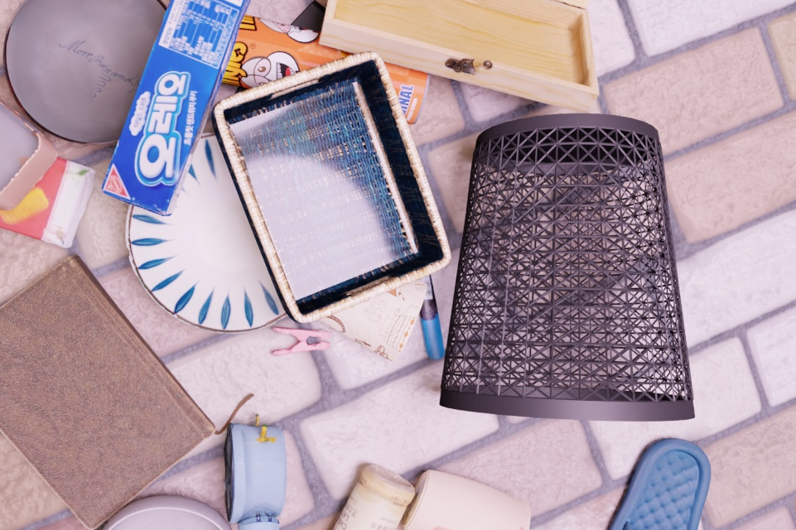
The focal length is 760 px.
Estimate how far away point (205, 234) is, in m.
0.66
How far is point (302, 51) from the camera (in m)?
0.66
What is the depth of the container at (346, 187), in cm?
63.3
